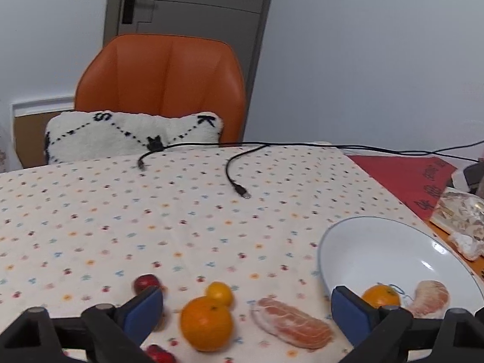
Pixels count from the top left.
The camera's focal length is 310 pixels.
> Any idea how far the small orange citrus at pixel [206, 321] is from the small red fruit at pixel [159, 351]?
4.0 cm.
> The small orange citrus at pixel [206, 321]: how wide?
4.2 cm.
